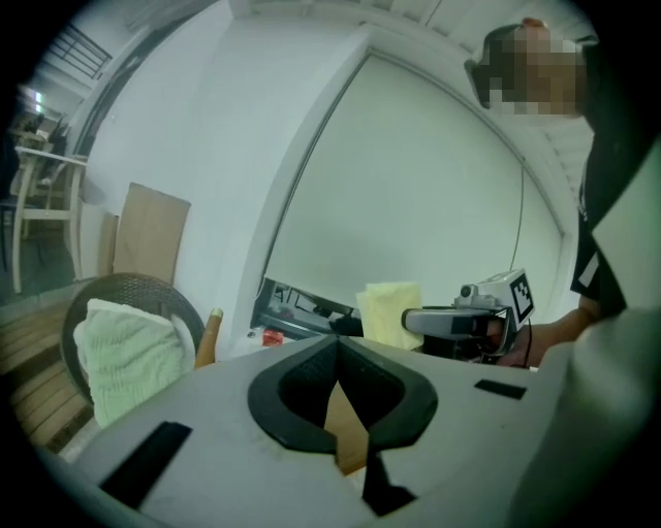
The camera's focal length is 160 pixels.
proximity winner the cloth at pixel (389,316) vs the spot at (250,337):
the cloth at pixel (389,316)
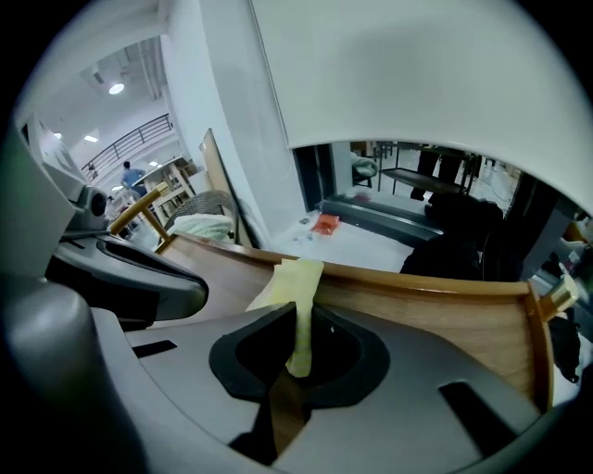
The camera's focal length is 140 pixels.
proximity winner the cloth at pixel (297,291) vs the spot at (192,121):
the cloth at pixel (297,291)
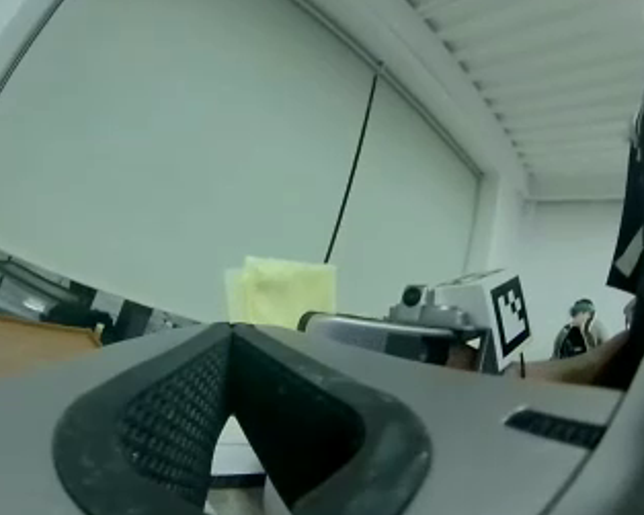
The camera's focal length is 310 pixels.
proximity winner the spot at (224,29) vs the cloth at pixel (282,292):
the cloth at pixel (282,292)
